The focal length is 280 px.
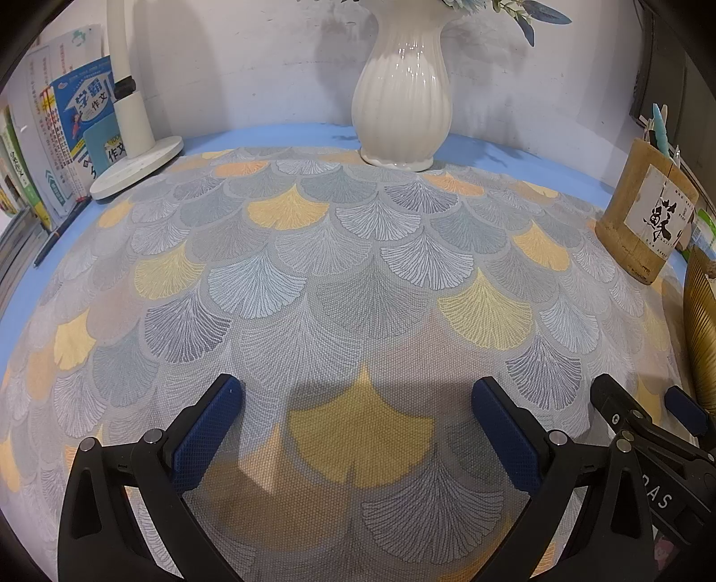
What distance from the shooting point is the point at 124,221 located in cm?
18.0

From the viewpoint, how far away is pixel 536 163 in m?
0.314

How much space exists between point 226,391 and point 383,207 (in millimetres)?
155

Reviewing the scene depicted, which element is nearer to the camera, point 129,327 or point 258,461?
point 258,461

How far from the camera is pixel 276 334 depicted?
126 millimetres

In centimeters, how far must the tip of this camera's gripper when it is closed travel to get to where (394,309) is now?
3.6

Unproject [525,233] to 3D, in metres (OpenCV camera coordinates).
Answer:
(0.134, -0.052, 0.183)

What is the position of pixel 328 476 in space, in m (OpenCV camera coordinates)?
(-0.010, 0.068, 0.090)

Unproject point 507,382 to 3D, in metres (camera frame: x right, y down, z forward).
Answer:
(0.073, 0.040, 0.114)

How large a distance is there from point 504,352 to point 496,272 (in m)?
0.055

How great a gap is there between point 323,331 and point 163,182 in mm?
251

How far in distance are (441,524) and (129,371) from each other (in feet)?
0.535

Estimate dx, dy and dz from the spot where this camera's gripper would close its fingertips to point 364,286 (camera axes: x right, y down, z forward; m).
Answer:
(0.005, -0.041, 0.015)

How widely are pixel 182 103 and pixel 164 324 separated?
39.2 centimetres

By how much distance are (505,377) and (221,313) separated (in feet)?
0.477

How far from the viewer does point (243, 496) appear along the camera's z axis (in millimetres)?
81

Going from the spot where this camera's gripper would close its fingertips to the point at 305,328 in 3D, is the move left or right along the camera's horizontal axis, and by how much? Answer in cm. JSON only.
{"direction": "left", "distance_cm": 2.3}

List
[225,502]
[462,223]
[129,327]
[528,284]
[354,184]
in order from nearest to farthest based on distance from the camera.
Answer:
[225,502] → [129,327] → [528,284] → [462,223] → [354,184]

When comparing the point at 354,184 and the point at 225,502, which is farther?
the point at 354,184

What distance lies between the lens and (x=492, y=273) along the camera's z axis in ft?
0.507

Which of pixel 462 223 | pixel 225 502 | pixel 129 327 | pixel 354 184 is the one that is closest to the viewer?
pixel 225 502

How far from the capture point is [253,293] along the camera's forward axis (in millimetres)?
139

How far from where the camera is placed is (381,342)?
0.414ft

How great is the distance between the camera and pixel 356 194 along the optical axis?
0.195m

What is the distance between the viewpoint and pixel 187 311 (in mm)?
129

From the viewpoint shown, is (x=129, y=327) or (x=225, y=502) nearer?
(x=225, y=502)

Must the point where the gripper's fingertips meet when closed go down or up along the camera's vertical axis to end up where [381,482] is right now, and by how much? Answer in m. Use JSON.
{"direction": "down", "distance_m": 0.036}
